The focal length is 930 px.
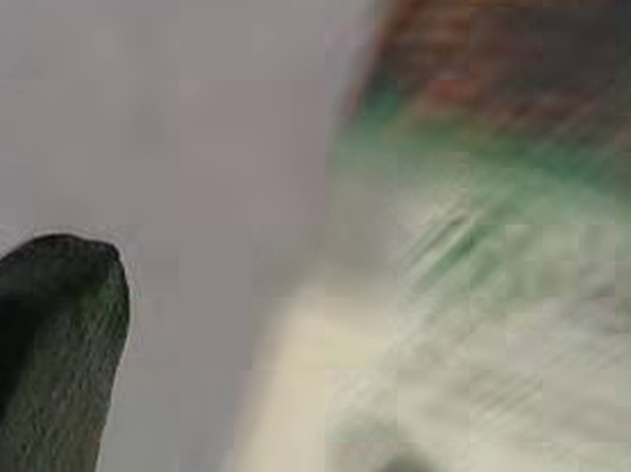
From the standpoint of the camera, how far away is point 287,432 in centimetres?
17.3

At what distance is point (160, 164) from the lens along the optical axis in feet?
0.627

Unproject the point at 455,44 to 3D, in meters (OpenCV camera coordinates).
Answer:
(0.031, -0.042, 0.199)

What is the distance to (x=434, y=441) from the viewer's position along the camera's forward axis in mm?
172

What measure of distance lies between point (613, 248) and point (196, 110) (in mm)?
91

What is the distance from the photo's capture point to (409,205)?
18.7 cm

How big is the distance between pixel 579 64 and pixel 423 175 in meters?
0.044

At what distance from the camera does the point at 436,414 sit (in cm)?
17.3

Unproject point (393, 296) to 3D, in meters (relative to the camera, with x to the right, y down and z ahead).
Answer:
(0.015, 0.012, 0.181)

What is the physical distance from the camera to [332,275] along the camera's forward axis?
0.182 metres

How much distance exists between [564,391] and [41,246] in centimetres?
11.1

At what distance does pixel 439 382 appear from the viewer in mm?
175

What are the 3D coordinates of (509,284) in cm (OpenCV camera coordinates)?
(3.8, 0.9, 18.1)

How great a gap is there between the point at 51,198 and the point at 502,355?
9.6cm

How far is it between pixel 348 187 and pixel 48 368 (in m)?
0.118

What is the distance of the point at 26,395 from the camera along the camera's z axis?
0.230 ft

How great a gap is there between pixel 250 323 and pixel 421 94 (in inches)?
2.40

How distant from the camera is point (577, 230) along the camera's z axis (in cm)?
18.4
